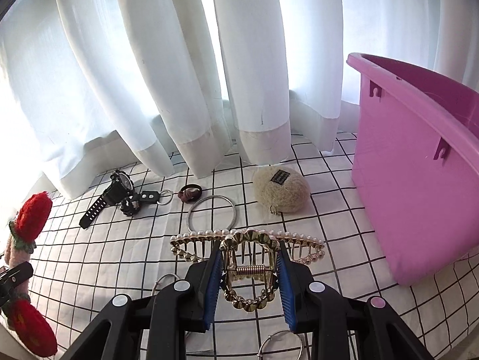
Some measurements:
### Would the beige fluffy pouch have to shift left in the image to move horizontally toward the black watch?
Yes.

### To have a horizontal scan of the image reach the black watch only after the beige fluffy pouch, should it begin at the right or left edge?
Right.

